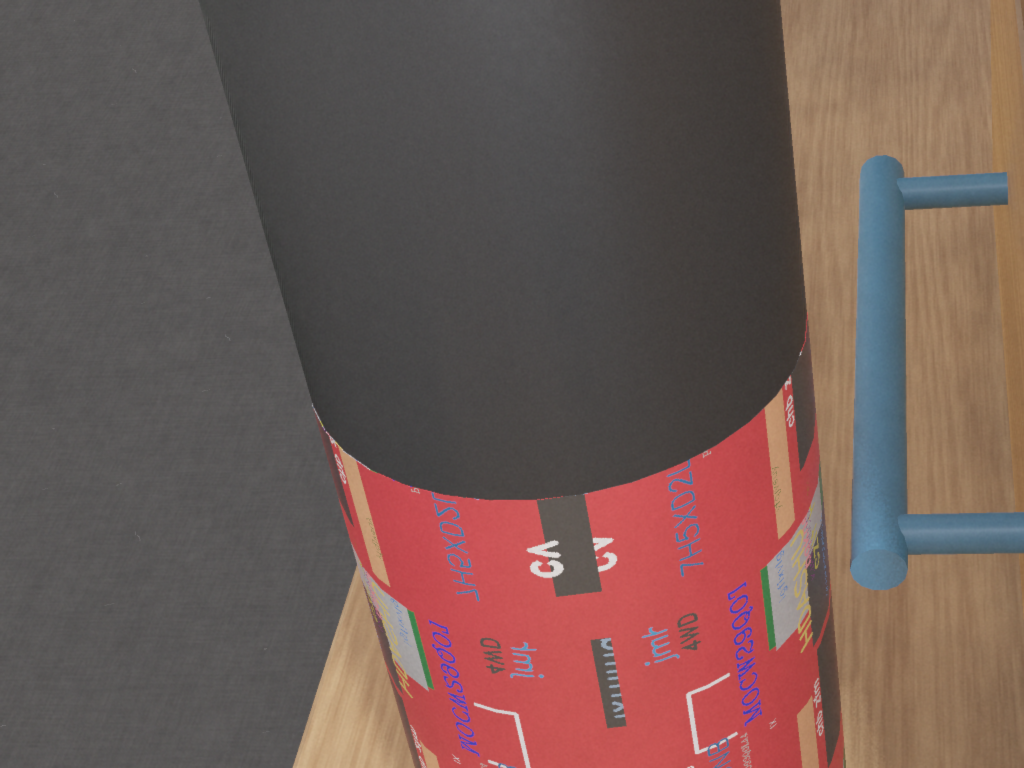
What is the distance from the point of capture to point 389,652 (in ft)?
1.174

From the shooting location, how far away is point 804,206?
2.112ft

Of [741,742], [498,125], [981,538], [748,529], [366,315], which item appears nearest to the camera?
[498,125]

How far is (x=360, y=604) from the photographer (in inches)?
20.59

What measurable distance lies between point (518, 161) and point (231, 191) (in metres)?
2.182

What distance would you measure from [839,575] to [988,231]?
0.164 m

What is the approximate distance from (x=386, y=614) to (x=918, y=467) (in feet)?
0.750

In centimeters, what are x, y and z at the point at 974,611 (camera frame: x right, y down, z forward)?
(11.6, 5.7, 48.4)

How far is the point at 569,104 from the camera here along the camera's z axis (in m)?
0.264

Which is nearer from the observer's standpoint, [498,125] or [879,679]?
[498,125]

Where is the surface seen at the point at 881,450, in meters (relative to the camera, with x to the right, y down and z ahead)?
(0.075, 0.014, 0.392)

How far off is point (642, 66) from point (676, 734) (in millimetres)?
129

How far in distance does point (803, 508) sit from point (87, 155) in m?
2.317

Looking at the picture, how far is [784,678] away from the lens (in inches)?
13.72

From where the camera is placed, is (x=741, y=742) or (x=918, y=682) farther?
(x=918, y=682)

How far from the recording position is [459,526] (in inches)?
12.31

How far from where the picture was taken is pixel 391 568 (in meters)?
0.332

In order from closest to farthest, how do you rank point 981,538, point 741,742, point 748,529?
point 748,529 < point 741,742 < point 981,538

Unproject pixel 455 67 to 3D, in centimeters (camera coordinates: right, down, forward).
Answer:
(-0.8, -4.2, 25.9)

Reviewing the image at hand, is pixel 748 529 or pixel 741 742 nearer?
pixel 748 529

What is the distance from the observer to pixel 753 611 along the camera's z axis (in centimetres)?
33.3

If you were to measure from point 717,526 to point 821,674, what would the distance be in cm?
6.0

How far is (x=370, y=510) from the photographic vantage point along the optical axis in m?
0.327
